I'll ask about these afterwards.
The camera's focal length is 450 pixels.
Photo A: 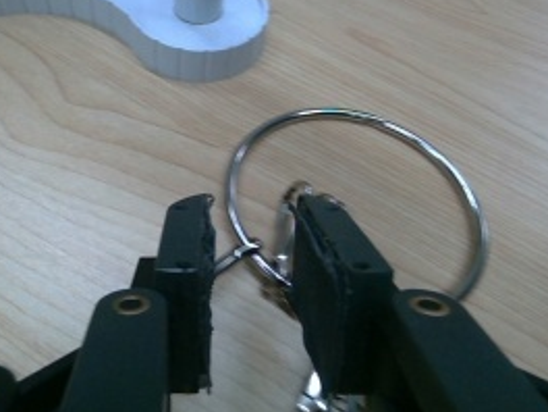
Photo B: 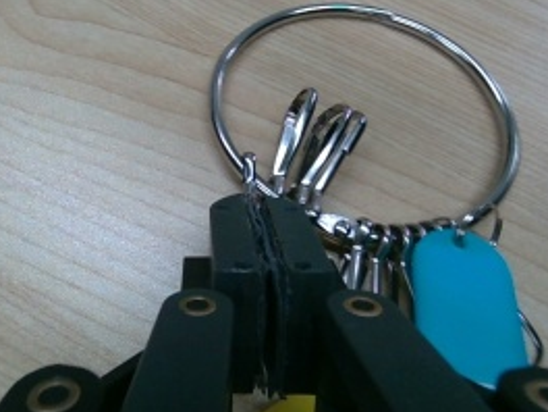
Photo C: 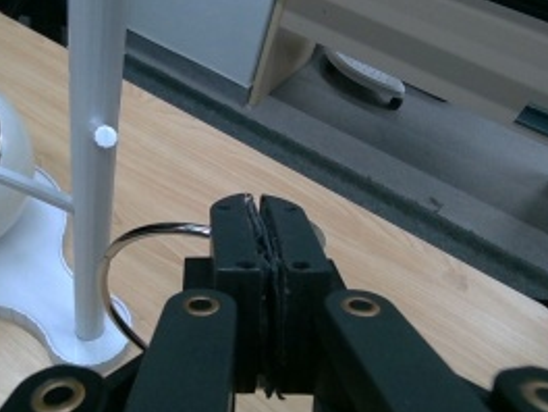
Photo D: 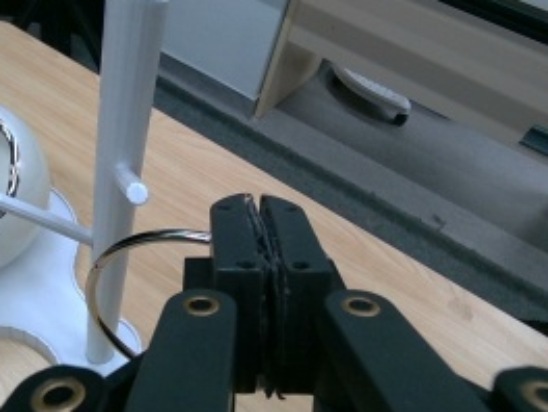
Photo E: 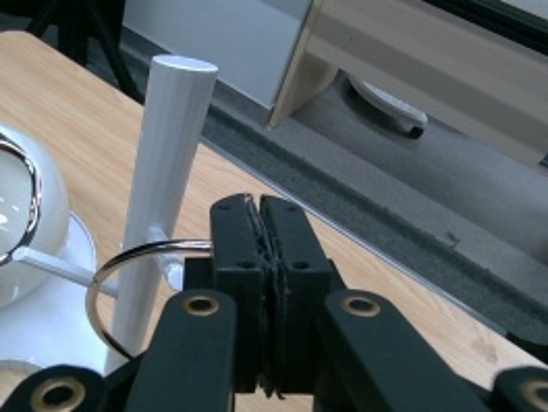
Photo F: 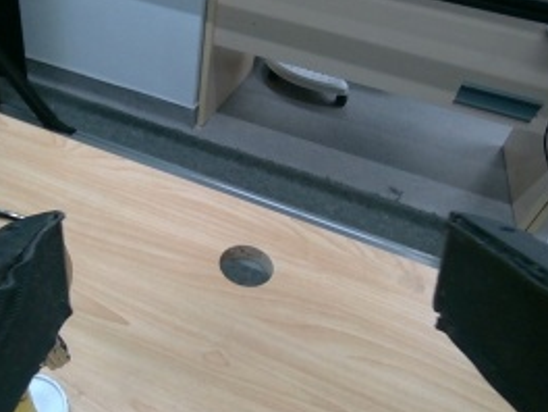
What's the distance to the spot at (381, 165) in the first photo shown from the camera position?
17.2 cm
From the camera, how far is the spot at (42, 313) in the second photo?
10.0 cm
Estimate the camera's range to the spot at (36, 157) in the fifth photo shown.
27.7 cm
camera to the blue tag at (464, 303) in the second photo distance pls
9.7 cm
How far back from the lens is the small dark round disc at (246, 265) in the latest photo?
41.1 cm
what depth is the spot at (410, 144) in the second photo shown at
13.5 cm
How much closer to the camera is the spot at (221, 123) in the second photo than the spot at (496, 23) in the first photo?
10.3 cm
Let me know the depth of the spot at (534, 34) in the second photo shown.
16.1 cm
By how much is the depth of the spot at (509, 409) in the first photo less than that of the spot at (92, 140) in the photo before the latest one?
42.5 cm
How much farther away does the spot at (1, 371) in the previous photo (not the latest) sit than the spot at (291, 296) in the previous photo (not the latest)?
20.7 cm
